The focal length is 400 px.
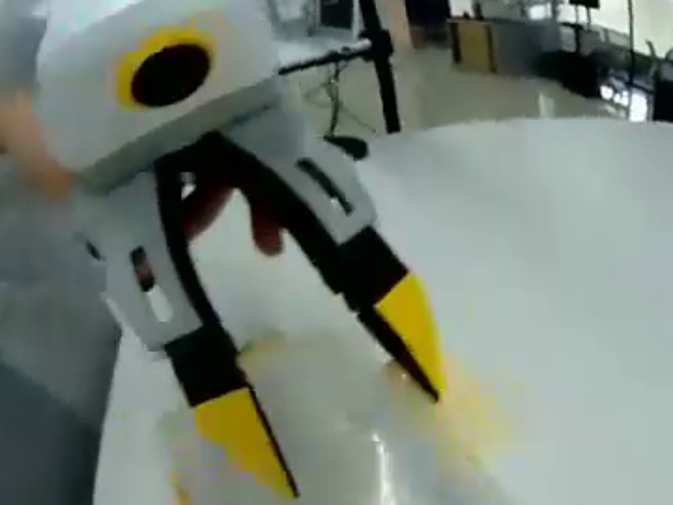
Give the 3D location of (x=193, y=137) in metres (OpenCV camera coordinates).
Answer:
(-0.047, -0.041, 0.127)

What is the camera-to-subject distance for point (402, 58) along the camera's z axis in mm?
4892

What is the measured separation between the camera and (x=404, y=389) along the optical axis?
0.246 m

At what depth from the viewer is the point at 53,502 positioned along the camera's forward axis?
0.194 m

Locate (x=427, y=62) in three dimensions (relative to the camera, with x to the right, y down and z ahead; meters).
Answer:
(1.194, -2.483, 4.629)

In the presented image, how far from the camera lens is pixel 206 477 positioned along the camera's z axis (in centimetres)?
20.7

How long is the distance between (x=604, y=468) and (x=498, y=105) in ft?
11.248

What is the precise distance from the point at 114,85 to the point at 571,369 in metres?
0.296

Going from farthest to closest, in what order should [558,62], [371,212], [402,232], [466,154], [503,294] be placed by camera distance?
[558,62] → [466,154] → [402,232] → [503,294] → [371,212]

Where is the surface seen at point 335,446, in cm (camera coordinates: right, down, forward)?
(0.1, 11.5, 21.8)

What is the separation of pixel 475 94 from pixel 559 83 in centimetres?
150.9

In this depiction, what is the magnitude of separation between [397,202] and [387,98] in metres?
0.490

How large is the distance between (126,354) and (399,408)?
0.238 m

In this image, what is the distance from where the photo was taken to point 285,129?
14.4 cm

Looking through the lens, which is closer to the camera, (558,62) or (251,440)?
(251,440)

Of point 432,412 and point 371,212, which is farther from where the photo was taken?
point 432,412

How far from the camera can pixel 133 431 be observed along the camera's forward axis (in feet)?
0.794

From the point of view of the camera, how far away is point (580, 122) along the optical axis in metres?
0.668

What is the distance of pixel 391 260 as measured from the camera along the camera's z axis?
14.7 cm

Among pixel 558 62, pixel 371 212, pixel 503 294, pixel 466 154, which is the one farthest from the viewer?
pixel 558 62

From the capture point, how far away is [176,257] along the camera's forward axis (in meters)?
0.129

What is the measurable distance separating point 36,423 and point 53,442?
0.022m
